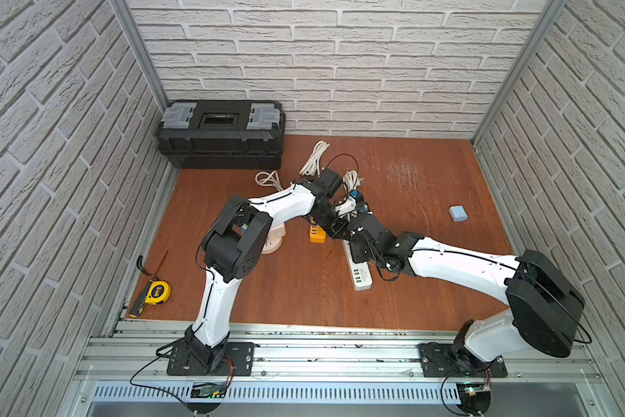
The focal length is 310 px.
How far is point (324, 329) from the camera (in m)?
0.818
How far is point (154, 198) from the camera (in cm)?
110.0
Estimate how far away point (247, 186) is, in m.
1.083
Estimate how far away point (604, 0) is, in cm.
72.6
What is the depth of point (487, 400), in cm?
71.5
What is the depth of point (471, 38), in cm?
95.4
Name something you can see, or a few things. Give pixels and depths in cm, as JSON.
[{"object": "yellow tape measure", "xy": [155, 292], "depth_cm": 83.5}, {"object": "black plastic toolbox", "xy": [190, 134], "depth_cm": 100.5}]
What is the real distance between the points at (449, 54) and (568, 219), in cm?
58.1
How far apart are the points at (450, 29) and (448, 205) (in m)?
0.552
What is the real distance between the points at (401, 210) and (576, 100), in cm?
54.5
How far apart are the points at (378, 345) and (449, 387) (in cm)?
17.6
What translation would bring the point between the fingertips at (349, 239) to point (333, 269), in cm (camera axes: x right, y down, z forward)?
-4.8, 8.1, -2.2
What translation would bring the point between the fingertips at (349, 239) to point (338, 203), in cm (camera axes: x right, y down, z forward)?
-3.8, -11.5, -6.8
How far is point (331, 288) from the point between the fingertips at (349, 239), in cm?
14.6
